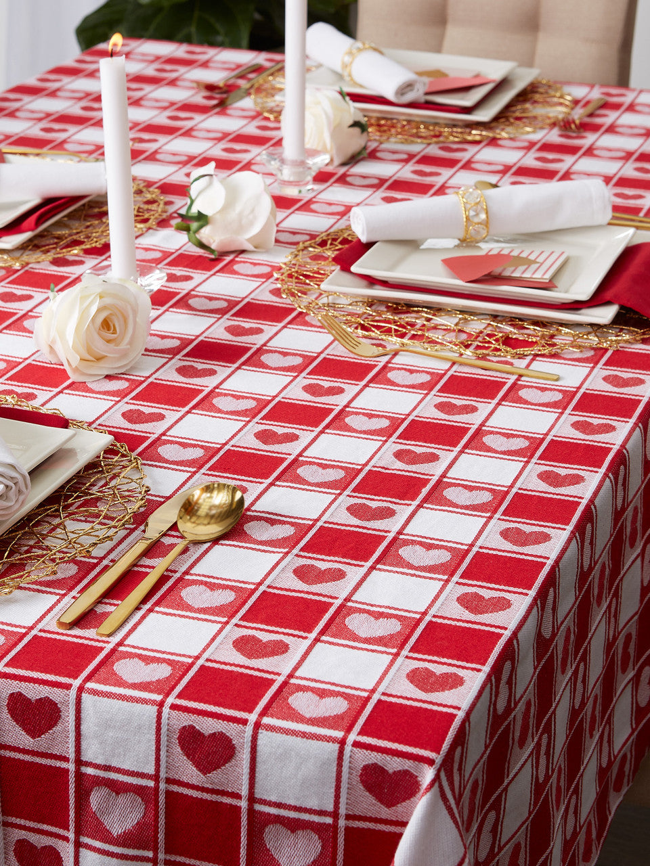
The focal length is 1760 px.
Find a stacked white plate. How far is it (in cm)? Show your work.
Location: (491, 298)
Opposite edges: (324, 282), (610, 266)
Size in pixels = √((610 − 324)² + (282 − 266)²) = 286 px
Actual size ≈ 24.7 cm
Distance = focal length × actual size / size in pixels = 1760 × 24.7 / 286 = 152.0 cm
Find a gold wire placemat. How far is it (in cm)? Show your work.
Location: (415, 132)
Opposite edges: (256, 108), (563, 116)
Size in pixels = √((563 − 256)² + (116 − 108)²) = 307 px
Actual size ≈ 35.3 cm
Distance = focal length × actual size / size in pixels = 1760 × 35.3 / 307 = 202.4 cm
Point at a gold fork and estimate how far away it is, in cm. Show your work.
Location: (377, 351)
Opposite edges: (318, 318), (557, 379)
Size in pixels = √((557 − 318)² + (379 − 318)²) = 247 px
Actual size ≈ 20.4 cm
Distance = focal length × actual size / size in pixels = 1760 × 20.4 / 247 = 145.4 cm
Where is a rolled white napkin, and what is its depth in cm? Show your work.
Location: (501, 213)
Opposite edges: (350, 223), (610, 200)
Size in pixels = √((610 − 350)² + (223 − 200)²) = 261 px
Actual size ≈ 23.5 cm
Distance = focal length × actual size / size in pixels = 1760 × 23.5 / 261 = 158.5 cm
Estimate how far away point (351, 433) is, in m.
1.321
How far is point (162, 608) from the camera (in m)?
1.141
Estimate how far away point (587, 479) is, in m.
1.271
